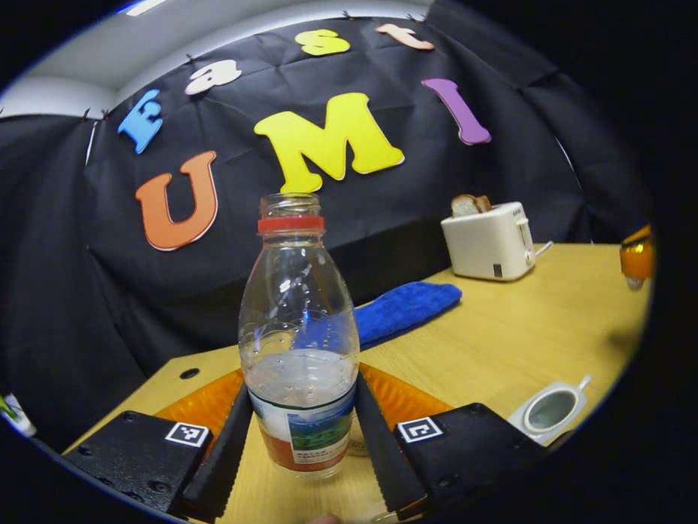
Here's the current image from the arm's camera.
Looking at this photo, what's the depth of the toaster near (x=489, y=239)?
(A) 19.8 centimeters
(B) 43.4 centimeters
B
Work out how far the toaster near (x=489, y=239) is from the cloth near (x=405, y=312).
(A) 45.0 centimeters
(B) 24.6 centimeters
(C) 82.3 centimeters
B
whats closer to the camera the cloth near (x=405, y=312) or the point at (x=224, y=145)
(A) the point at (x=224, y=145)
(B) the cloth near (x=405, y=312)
B
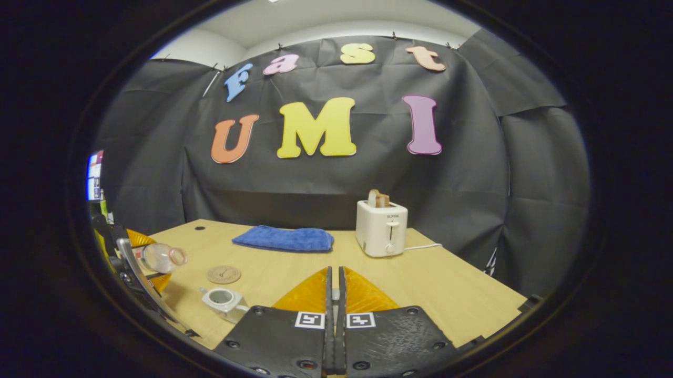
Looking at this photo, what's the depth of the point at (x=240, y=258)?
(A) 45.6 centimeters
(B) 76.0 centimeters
A
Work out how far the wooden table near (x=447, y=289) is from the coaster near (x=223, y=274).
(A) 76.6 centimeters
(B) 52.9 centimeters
B
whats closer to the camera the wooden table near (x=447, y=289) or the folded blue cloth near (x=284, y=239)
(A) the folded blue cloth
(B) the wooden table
B
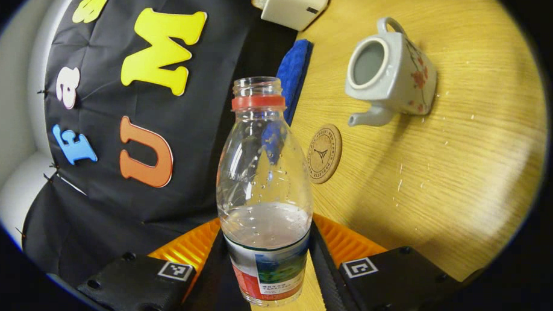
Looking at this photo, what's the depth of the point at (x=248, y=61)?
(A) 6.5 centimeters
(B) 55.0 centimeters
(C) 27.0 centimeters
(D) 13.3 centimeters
B
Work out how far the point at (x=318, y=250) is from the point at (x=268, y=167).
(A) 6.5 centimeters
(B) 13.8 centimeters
A
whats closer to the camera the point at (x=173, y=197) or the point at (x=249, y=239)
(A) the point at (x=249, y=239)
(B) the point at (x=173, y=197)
A
